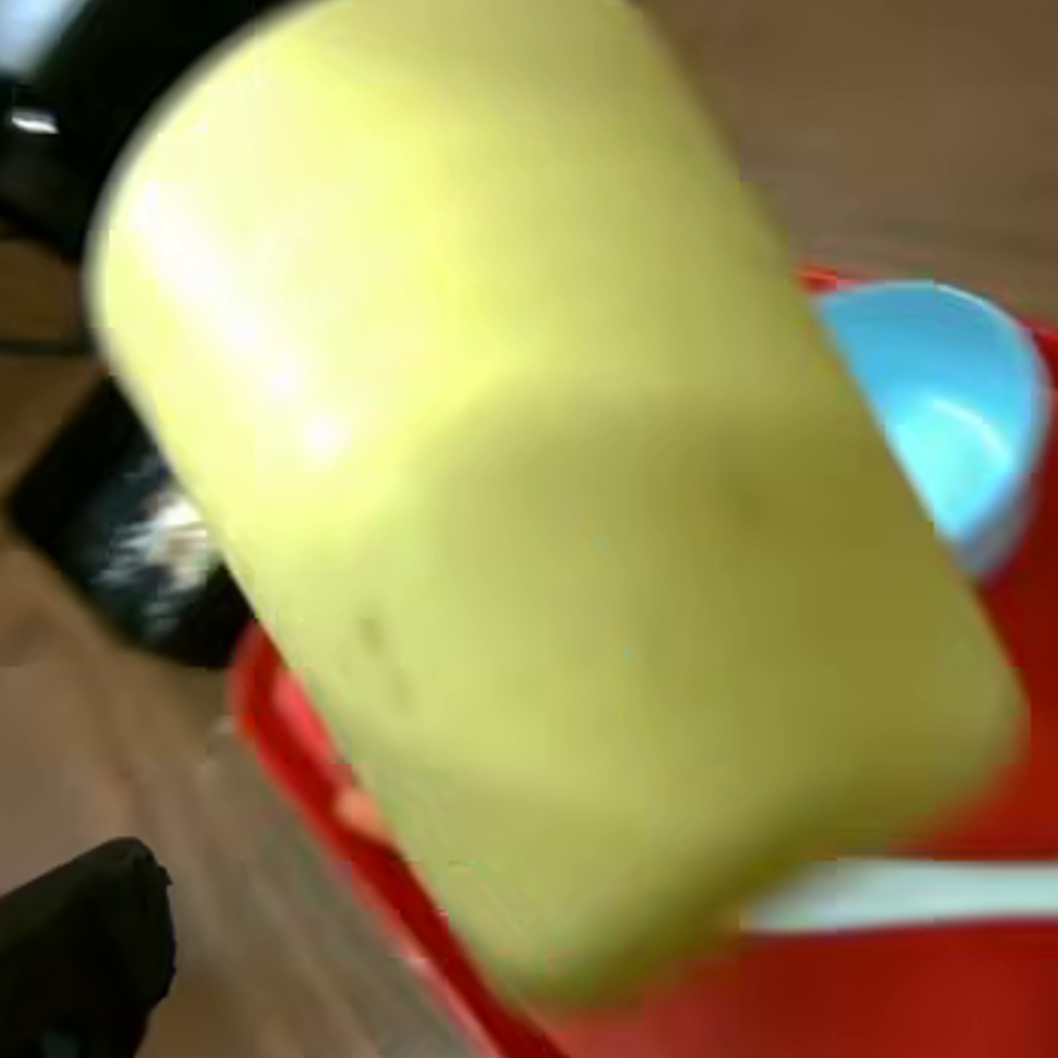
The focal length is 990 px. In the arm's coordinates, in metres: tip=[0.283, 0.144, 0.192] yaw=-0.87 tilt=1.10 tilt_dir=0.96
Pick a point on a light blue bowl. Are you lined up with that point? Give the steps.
Light blue bowl: pixel (947, 413)
Where the gripper would land if lowered straight down: (630, 892)
Offset right in the picture: about 0.025 m
Offset up in the picture: about 0.209 m
Picture right, in the arm's axes = (cos(yaw), sin(yaw)) = (cos(-0.87), sin(-0.87)) = (0.645, -0.764)
Picture up, in the arm's axes = (-sin(yaw), cos(yaw)) = (0.764, 0.645)
Move = offset right * picture right + offset up * picture up = 0.025 * (0.645, -0.764) + 0.209 * (0.764, 0.645) = (0.176, 0.116) m
Target = tip + move = (0.283, 0.144) + (0.176, 0.116) = (0.459, 0.260) m
Distance to move = sqrt(0.176^2 + 0.116^2) = 0.211 m
Lined up (within 0.02 m)? 0.211 >= 0.02, so no
